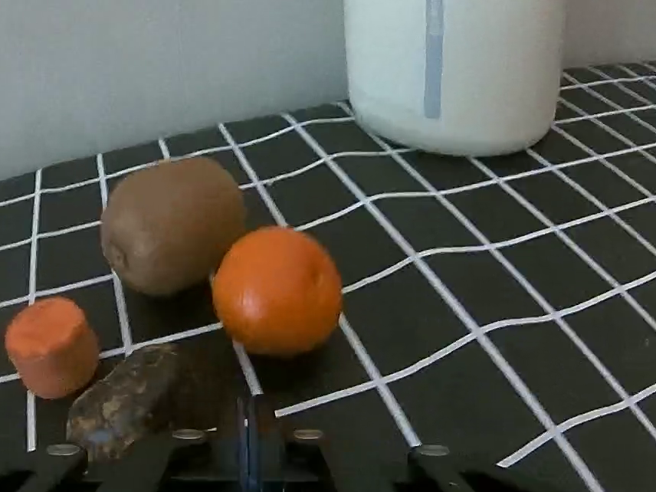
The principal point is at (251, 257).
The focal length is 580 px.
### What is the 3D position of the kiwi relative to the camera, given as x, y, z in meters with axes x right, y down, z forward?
[-0.025, -0.016, 0.198]

